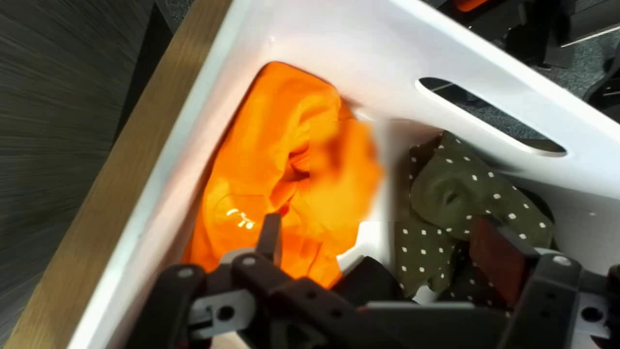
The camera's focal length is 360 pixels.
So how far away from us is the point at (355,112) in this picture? 11.0 inches.
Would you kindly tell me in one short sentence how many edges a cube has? A cube has twelve edges.
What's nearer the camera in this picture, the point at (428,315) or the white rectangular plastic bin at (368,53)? The point at (428,315).
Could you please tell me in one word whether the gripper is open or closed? Open
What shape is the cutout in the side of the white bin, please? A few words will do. A long, rounded slot
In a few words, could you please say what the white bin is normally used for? Storing and carrying things
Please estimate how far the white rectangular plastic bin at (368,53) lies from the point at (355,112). 3.9 inches.
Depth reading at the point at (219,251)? 8.3 inches.
